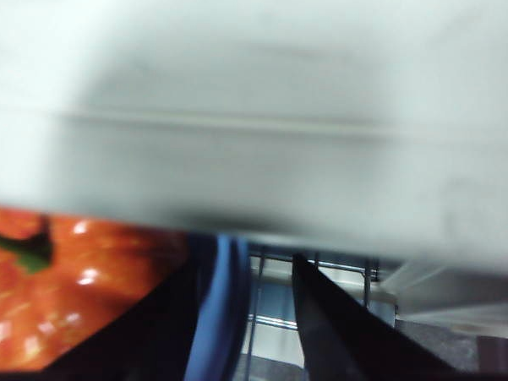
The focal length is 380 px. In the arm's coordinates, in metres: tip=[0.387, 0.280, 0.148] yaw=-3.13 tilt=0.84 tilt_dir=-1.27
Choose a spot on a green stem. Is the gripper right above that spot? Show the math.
Green stem: at (33, 250)
Spot straight below the gripper: (247, 268)
Offset right in the image ≈ -0.054 m
Offset up in the image ≈ 0.002 m
Image right, in the arm's axes = (cos(yaw), sin(yaw)) = (cos(-3.13), sin(-3.13)) = (-1.000, -0.012)
Image up, in the arm's axes = (-sin(yaw), cos(yaw)) = (0.012, -1.000)
Move = offset right × image right + offset up × image up = -0.054 × (-1.000, -0.012) + 0.002 × (0.012, -1.000) = (0.054, -0.001) m
Goal = tip + move = (0.387, 0.280) + (0.054, -0.001) = (0.441, 0.279) m
Length of the move = √(0.054² + (-0.001)²) = 0.054 m
Lined up (within 0.02 m)? 0.054 ≥ 0.02, so no
